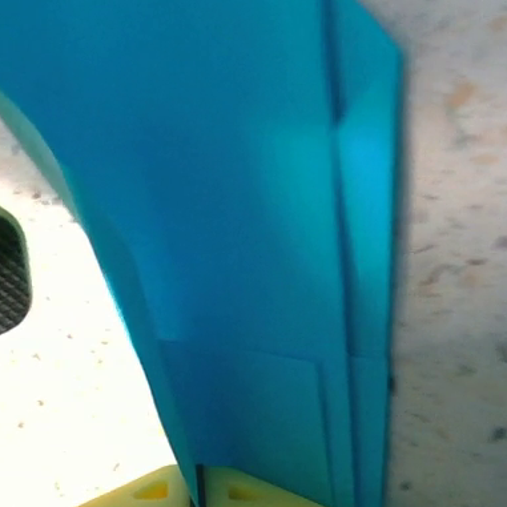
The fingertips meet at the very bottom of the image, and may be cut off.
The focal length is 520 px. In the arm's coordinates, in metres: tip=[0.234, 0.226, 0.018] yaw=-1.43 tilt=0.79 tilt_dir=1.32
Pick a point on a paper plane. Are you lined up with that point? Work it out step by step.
Paper plane: pixel (242, 242)
Where the gripper would land if it went straight down: (227, 478)
Offset right in the image ≈ 0.003 m
Offset up in the image ≈ 0.044 m
Image right, in the arm's axes = (cos(yaw), sin(yaw)) = (cos(-1.43), sin(-1.43)) = (0.140, -0.990)
Image up, in the arm's axes = (-sin(yaw), cos(yaw)) = (0.990, 0.140)
Move = offset right × image right + offset up × image up = 0.003 × (0.140, -0.990) + 0.044 × (0.990, 0.140) = (0.044, 0.003) m
Goal = tip + move = (0.234, 0.226) + (0.044, 0.003) = (0.278, 0.229) m
Distance to move = √(0.044² + 0.003²) = 0.044 m
Lined up (within 0.02 m)? 0.044 ≥ 0.02, so no
